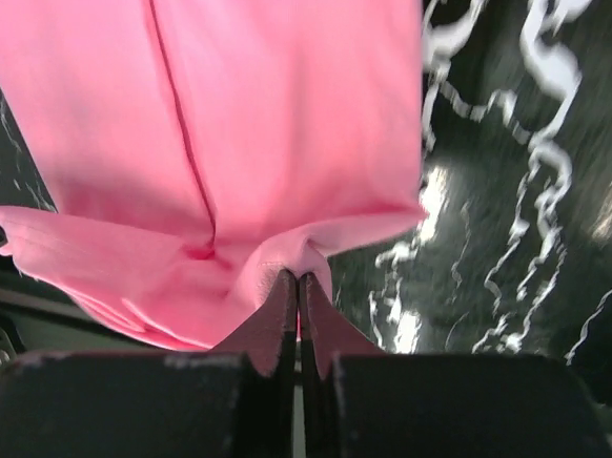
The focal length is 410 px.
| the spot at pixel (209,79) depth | 19.4 cm |
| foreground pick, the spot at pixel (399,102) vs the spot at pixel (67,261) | the spot at pixel (399,102) |
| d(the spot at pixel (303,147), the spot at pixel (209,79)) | 5.5 cm |
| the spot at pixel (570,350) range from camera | 21.7 cm |
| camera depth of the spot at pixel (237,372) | 3.5 cm |
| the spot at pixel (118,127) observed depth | 22.3 cm |
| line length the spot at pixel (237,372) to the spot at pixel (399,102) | 16.2 cm |
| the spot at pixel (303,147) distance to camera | 19.4 cm |
